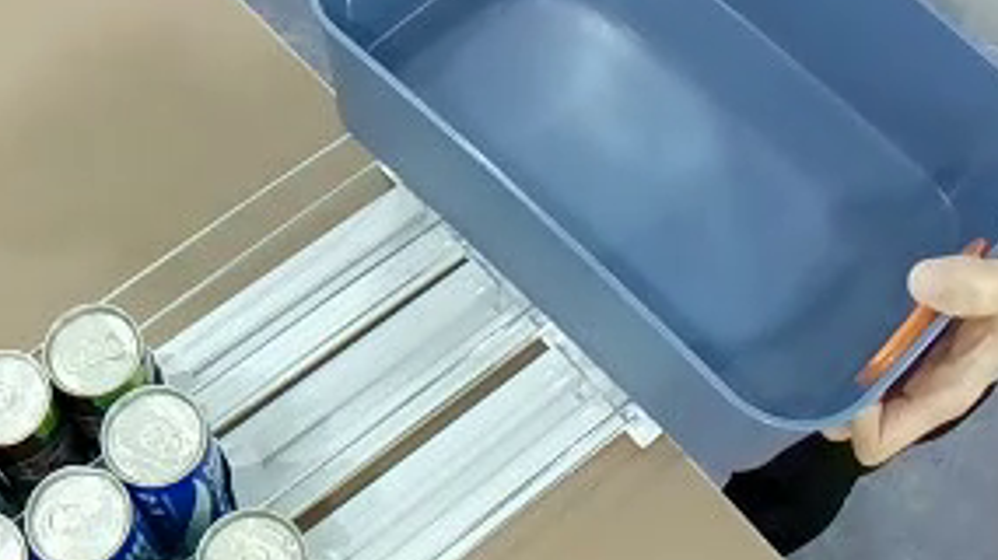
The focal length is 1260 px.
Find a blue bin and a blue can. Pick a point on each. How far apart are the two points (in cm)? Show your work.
Blue bin: at (656, 85), depth ≈ 58.4 cm
Blue can: at (159, 449), depth ≈ 59.2 cm
Difference across the image ≈ 29.5 cm
Depth difference = 59.2 - 58.4 = 0.8 cm
Total distance = sqrt(difference across the image^2 + depth difference^2) = sqrt(29.5^2 + 0.8^2) = 29.5 cm
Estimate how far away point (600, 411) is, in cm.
72.7
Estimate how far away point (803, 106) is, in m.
0.563
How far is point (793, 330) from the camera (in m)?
0.529
